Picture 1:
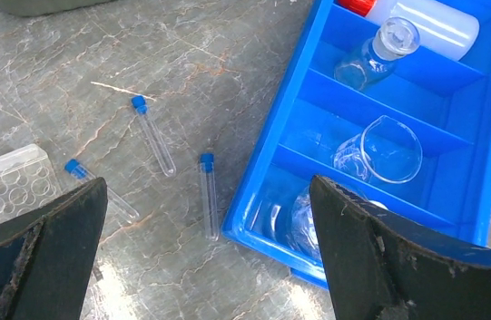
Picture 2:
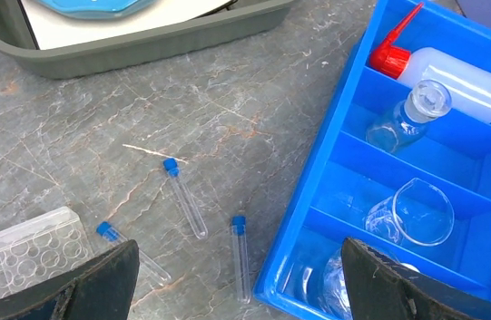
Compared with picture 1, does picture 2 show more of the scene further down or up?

up

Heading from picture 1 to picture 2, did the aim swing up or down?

up

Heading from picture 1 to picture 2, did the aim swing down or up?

up

